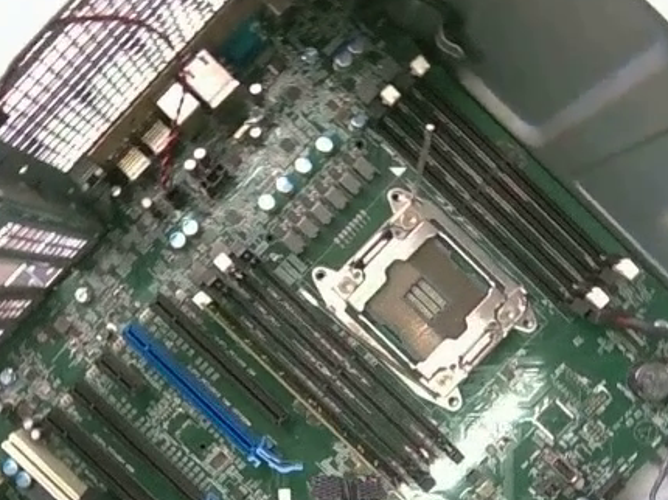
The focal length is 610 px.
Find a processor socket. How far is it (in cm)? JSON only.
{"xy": [427, 300], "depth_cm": 31.6}
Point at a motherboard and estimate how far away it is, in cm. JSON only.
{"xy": [345, 283], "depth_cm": 31.1}
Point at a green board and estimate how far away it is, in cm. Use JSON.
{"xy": [549, 393], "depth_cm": 31.8}
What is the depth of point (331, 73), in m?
0.315
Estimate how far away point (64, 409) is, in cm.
32.0
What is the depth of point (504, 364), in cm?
31.7
